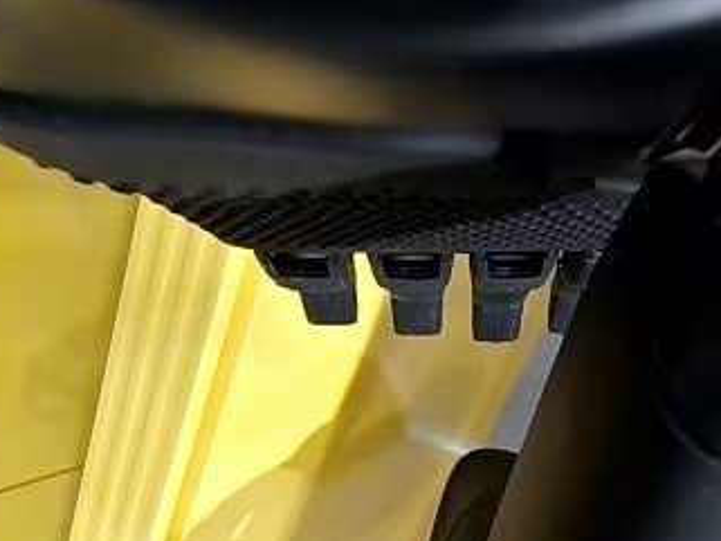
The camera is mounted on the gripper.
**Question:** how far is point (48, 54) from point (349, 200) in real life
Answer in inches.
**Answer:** 1in

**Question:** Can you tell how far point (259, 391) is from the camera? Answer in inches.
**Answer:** 13in

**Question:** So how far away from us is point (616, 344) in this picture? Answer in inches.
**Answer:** 3in

